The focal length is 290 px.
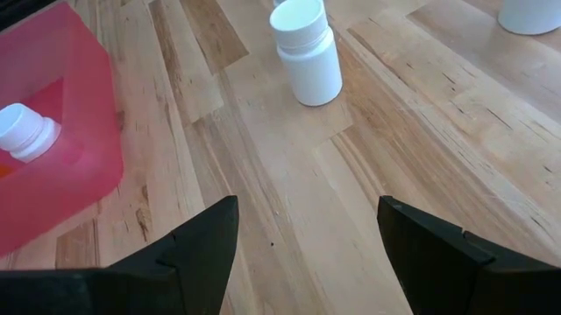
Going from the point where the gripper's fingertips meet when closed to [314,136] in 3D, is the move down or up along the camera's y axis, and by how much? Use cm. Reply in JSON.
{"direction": "up", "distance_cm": 3.4}

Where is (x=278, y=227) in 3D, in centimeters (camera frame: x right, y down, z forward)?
(-0.4, 4.3, 18.0)

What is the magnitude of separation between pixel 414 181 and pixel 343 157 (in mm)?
46

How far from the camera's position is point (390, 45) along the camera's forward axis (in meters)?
0.231

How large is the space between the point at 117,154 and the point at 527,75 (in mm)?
318

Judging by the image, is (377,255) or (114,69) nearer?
(377,255)

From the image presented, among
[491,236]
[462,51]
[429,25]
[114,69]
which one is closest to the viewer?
[491,236]

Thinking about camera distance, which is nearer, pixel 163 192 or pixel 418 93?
pixel 418 93

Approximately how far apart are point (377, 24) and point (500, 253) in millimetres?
234

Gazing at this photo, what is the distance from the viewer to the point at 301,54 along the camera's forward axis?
0.179 m

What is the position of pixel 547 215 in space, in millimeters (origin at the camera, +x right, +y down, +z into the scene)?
(132, 29, 141)

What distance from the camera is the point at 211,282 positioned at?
7.8cm

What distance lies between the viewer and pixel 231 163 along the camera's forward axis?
8.54 inches

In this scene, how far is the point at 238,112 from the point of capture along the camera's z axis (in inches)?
9.55

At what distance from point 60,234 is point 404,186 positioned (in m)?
0.269

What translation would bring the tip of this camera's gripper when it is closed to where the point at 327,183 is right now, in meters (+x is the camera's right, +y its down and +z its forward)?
(0.017, -0.002, 0.076)

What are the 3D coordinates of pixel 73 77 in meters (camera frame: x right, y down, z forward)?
(-0.178, -0.068, 0.237)

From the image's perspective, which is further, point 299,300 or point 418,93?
point 418,93

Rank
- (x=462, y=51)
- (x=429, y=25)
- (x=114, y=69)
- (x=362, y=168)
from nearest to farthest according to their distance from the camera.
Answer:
(x=362, y=168), (x=462, y=51), (x=429, y=25), (x=114, y=69)

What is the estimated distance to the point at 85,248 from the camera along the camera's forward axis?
21.7cm

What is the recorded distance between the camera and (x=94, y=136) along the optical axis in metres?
0.226

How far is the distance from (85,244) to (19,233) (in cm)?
5.7

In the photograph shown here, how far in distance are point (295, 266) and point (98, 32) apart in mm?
443

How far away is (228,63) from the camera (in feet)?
0.926

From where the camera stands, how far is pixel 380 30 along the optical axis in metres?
0.243

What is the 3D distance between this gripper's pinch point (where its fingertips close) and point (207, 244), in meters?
0.047

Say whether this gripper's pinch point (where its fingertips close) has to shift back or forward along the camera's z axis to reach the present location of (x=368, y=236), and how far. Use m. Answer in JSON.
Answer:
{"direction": "forward", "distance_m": 0.052}
